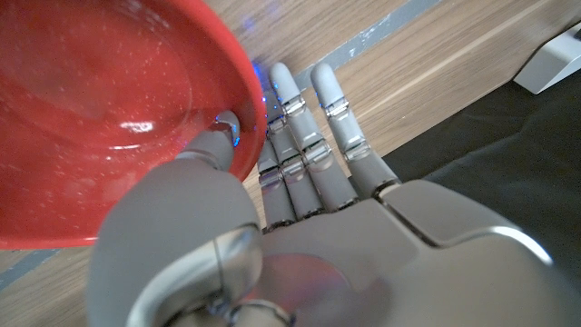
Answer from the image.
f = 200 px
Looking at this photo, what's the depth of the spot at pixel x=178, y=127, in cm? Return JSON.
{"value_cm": 14.4}
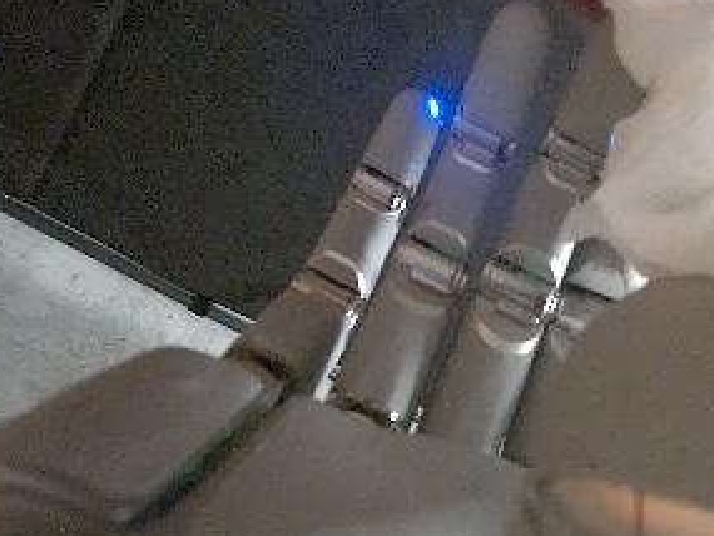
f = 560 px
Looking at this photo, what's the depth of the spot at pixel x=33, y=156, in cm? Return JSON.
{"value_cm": 72.2}
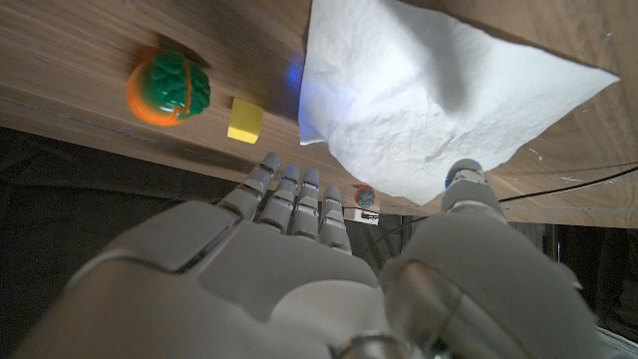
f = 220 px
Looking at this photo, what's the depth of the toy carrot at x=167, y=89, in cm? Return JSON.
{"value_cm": 13.3}
